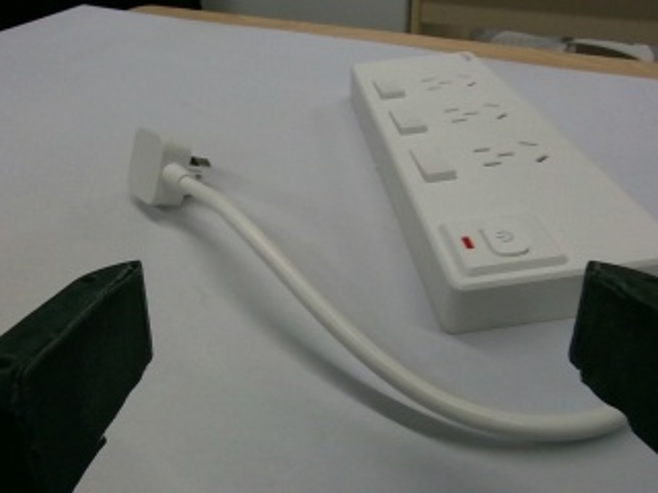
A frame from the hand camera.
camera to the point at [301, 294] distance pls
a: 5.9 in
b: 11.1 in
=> a
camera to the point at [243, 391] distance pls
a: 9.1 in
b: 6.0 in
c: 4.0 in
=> b
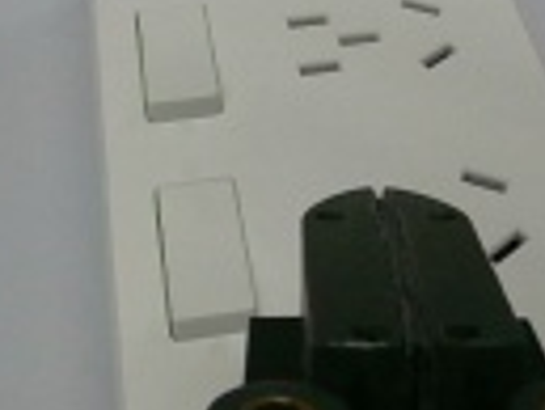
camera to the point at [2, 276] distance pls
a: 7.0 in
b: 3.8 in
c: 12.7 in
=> a
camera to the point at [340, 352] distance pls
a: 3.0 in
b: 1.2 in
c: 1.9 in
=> a
